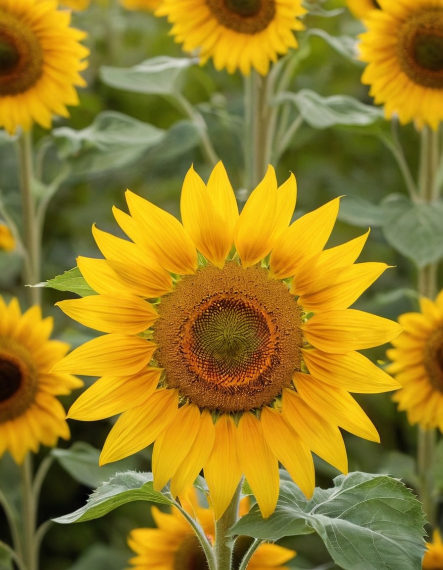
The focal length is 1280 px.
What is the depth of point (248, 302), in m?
0.76
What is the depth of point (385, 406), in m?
1.40
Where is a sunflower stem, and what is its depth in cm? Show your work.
Location: (28, 218)
Edge pixels: (23, 131), (33, 303)
Size in pixels = sqrt((33 - 23)^2 + (303 - 131)^2) = 172 px
Physical size ≈ 16.4 cm
Depth = focal length * physical size / size in pixels = 1280 * 16.4 / 172 = 122.0 cm
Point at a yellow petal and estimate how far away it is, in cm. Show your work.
Location: (258, 462)
Edge pixels: (244, 412), (271, 514)
Size in pixels = sqrt((271 - 244)^2 + (514 - 412)^2) = 106 px
Physical size ≈ 6.1 cm
Depth = focal length * physical size / size in pixels = 1280 * 6.1 / 106 = 73.7 cm
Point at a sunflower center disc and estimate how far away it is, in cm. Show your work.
Location: (229, 338)
Edge pixels: (155, 325), (298, 349)
Size in pixels = sqrt((298 - 155)^2 + (349 - 325)^2) = 145 px
Physical size ≈ 8.7 cm
Depth = focal length * physical size / size in pixels = 1280 * 8.7 / 145 = 76.8 cm
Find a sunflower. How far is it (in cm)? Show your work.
Location: (228, 339)
Edge pixels: (128, 191), (307, 493)
Size in pixels = sqrt((307 - 128)^2 + (493 - 191)^2) = 351 px
Physical size ≈ 20.5 cm
Depth = focal length * physical size / size in pixels = 1280 * 20.5 / 351 = 74.8 cm
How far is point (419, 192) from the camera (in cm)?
125.6
